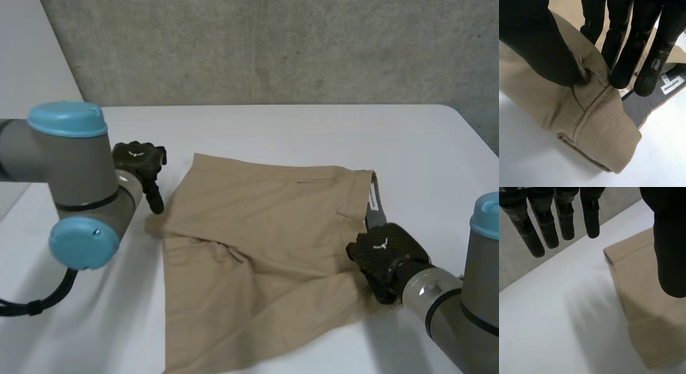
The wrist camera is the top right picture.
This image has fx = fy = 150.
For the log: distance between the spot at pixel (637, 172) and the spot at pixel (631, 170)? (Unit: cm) 0.8 centimetres
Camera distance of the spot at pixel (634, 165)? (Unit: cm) 18.2 centimetres
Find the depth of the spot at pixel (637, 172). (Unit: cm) 17.9 centimetres
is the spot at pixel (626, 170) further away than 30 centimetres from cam no
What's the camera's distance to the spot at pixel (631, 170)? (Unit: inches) 7.0 inches
